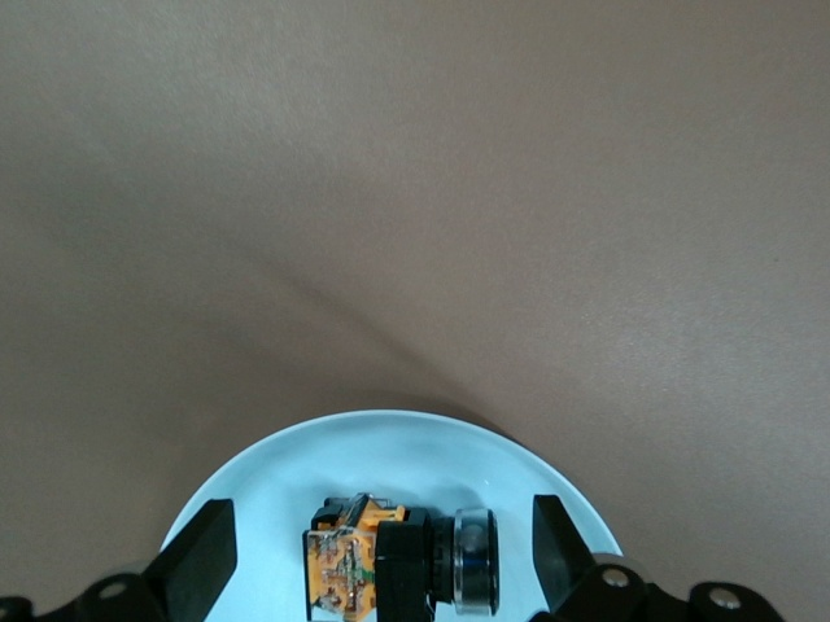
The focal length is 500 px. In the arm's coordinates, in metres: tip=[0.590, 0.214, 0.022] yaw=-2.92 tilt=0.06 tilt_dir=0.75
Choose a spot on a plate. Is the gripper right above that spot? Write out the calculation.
Plate: pixel (428, 455)
Going straight down, the gripper lands at: (396, 468)
Offset right in the image: about 0.013 m
Offset up in the image: about 0.006 m
Image right, in the arm's axes = (cos(yaw), sin(yaw)) = (cos(-2.92), sin(-2.92)) = (-0.976, -0.220)
Image up, in the arm's axes = (-sin(yaw), cos(yaw)) = (0.220, -0.976)
Move = offset right * image right + offset up * image up = 0.013 * (-0.976, -0.220) + 0.006 * (0.220, -0.976) = (-0.011, -0.009) m
New position = tip + move = (0.590, 0.214) + (-0.011, -0.009) = (0.579, 0.205) m
Distance to move = sqrt((-0.011)^2 + (-0.009)^2) = 0.014 m
Lined up (within 0.02 m)? 0.014 < 0.02, so yes
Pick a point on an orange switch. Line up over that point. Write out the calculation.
Orange switch: pixel (403, 565)
Going straight down, the gripper lands at: (396, 468)
Offset right in the image: about 0.006 m
Offset up in the image: about -0.021 m
Image right, in the arm's axes = (cos(yaw), sin(yaw)) = (cos(-2.92), sin(-2.92)) = (-0.976, -0.220)
Image up, in the arm's axes = (-sin(yaw), cos(yaw)) = (0.220, -0.976)
Move = offset right * image right + offset up * image up = 0.006 * (-0.976, -0.220) + (-0.021) * (0.220, -0.976) = (-0.010, 0.019) m
New position = tip + move = (0.590, 0.214) + (-0.010, 0.019) = (0.580, 0.233) m
Distance to move = sqrt((-0.010)^2 + 0.019^2) = 0.021 m
Already lined up (within 0.02 m)? 0.021 >= 0.02, so no
